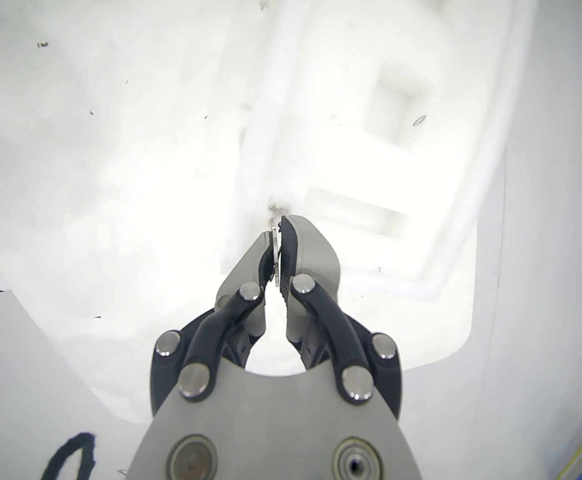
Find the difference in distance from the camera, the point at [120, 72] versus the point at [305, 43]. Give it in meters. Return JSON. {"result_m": 0.026}
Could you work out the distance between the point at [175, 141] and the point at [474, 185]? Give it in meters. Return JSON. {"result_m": 0.309}
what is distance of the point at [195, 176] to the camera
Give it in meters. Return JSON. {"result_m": 0.224}
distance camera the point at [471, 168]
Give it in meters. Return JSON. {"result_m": 0.206}
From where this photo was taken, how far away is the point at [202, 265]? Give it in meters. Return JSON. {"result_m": 0.260}
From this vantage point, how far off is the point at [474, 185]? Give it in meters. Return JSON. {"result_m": 0.212}
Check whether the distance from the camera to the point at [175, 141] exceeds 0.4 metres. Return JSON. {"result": false}
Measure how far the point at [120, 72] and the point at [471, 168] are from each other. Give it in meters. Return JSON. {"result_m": 0.351}
